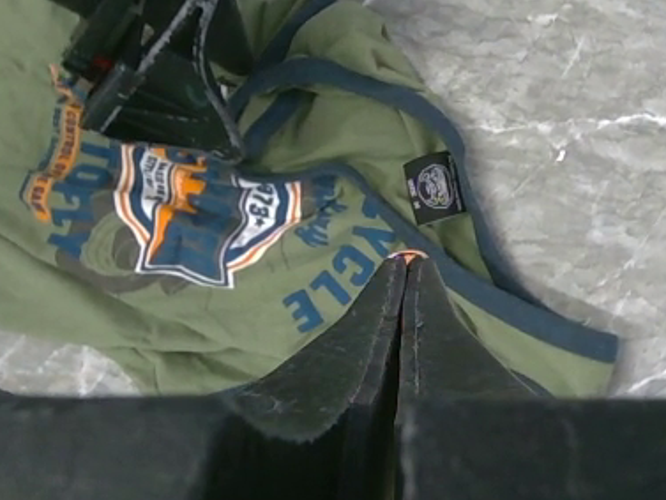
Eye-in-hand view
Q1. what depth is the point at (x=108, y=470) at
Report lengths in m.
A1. 0.035 meters

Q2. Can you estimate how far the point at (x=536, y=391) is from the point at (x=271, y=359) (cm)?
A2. 16.1 centimeters

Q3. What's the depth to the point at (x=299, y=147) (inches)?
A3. 16.9 inches

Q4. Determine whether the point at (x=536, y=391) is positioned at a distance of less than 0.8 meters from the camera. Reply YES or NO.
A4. YES

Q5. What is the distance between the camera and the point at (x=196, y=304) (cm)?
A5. 45.4 centimeters

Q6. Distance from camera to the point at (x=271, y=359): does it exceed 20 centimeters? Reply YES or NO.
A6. YES

